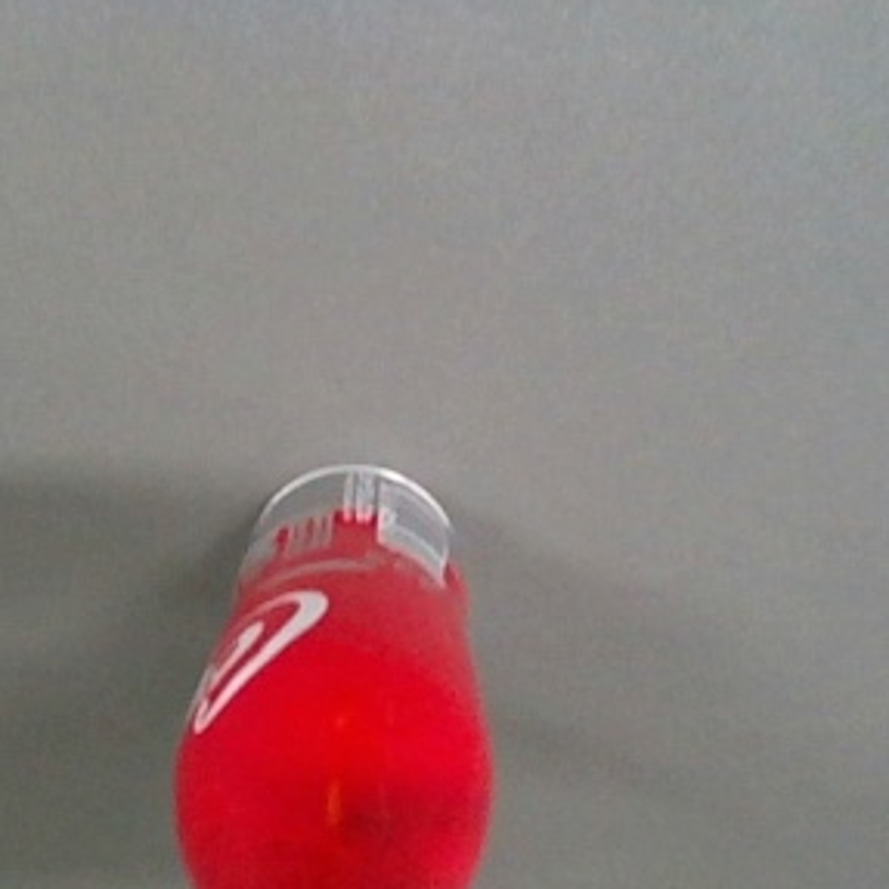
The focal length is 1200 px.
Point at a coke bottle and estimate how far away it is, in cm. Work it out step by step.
Location: (332, 744)
Opposite edges: (186, 866), (471, 868)
Size in the image = sqrt((471 - 186)**2 + (868 - 866)**2) = 285 px
Actual size ~ 4.0 cm
Depth = focal length * actual size / size in the image = 1200 * 4.0 / 285 = 16.8 cm
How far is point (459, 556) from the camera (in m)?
0.295
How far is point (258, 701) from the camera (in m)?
0.179
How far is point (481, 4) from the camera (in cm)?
25.4
